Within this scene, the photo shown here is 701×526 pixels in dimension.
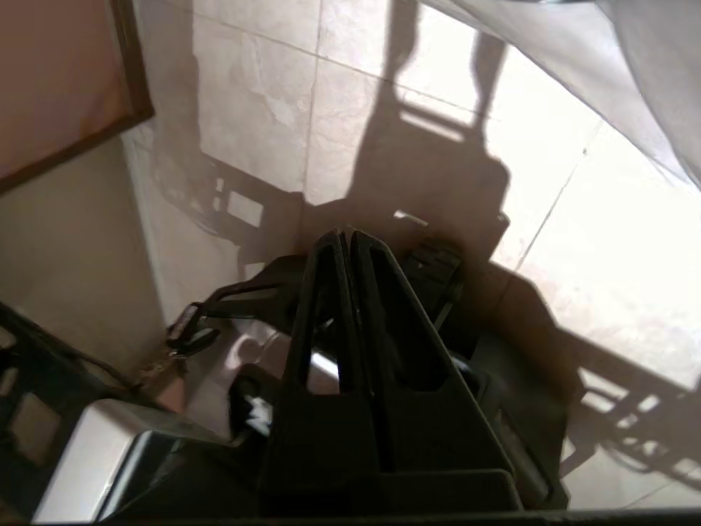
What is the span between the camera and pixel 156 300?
3.612 ft

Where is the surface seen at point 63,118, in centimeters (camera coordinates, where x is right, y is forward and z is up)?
(-40.0, 63.2, 20.1)

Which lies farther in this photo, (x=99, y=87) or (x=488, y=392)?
(x=99, y=87)

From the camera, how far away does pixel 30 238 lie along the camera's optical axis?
718 millimetres

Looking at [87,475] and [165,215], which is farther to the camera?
[165,215]

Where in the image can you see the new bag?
[680,88]

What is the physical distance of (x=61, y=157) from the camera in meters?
0.64

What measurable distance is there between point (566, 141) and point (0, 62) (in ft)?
2.10

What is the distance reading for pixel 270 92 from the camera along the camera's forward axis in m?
0.61

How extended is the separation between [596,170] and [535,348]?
262 millimetres

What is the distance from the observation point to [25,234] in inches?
27.91

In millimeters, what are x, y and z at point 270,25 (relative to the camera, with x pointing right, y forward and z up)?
(-95, 553, 280)

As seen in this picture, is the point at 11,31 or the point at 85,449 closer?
the point at 85,449

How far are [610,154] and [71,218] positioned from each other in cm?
78.9

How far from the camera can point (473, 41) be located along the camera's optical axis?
17.99 inches

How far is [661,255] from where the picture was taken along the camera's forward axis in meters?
0.49

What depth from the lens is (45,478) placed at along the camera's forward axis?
0.40 m

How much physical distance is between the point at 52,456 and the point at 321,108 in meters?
0.47
